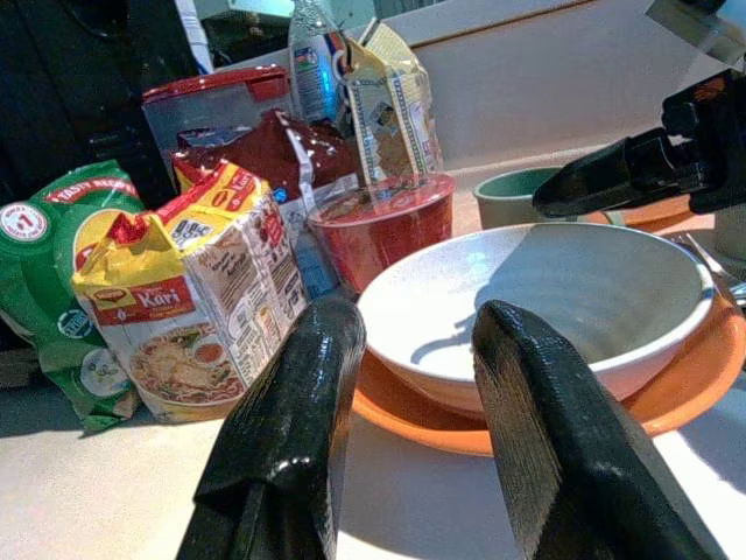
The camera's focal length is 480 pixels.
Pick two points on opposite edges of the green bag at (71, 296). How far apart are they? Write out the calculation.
True size: about 17.3 cm
Endpoints: (71, 172), (71, 405)
Apparent size = 405 - 172 = 233 px
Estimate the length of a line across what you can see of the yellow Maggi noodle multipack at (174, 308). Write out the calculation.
True size: about 14.9 cm
Endpoints: (104, 337), (294, 259)
Apparent size = sqrt((294 - 104)^2 + (337 - 259)^2) = 205 px
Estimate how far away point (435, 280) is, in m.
0.301
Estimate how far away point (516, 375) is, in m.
0.075
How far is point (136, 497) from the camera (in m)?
0.268
